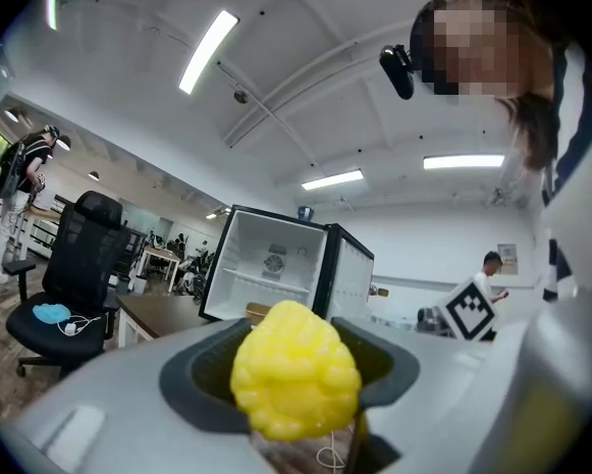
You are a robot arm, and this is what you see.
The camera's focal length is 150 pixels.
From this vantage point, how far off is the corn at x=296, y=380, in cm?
approximately 6.4 cm
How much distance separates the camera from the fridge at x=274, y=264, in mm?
approximately 767 mm
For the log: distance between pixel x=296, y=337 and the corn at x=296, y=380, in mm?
approximately 27 mm
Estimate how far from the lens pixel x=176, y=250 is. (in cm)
approximately 394.3 cm
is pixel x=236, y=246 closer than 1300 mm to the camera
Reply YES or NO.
YES
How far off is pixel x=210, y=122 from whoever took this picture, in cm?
approximately 245.3 cm
